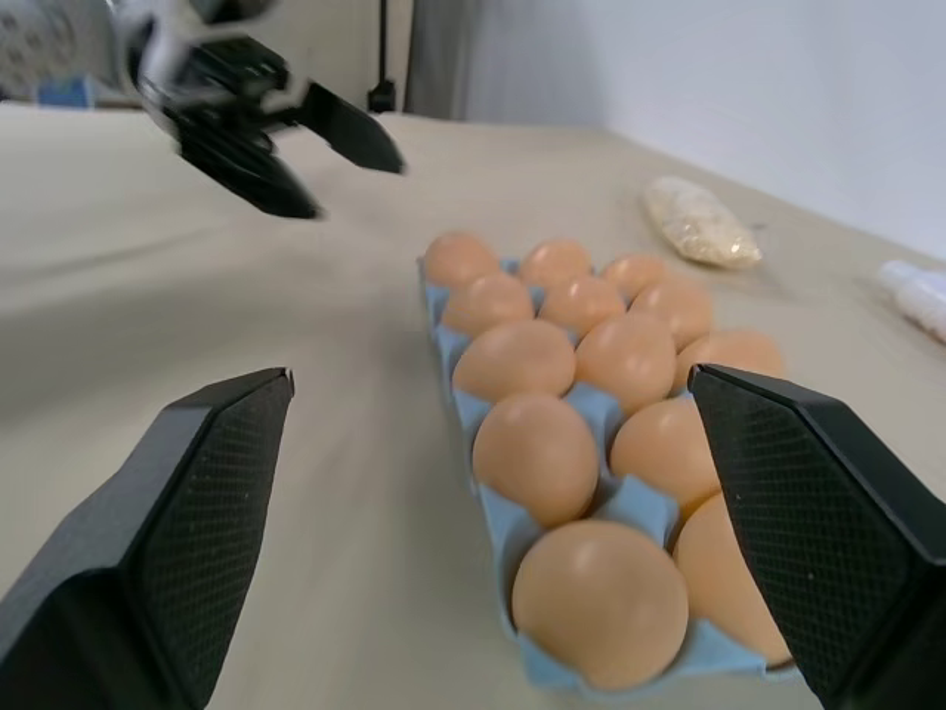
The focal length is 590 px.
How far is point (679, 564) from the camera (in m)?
0.168
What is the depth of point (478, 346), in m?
0.233
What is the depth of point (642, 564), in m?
0.156
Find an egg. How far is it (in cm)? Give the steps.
Pixel: (599, 595)
Opposite edges: (558, 660), (651, 541)
Span in pixels = √((651 − 558)² + (660 − 541)²) = 151 px
Actual span ≈ 4.0 cm
Depth = focal length × actual span / span in pixels = 590 × 4.0 / 151 = 15.6 cm
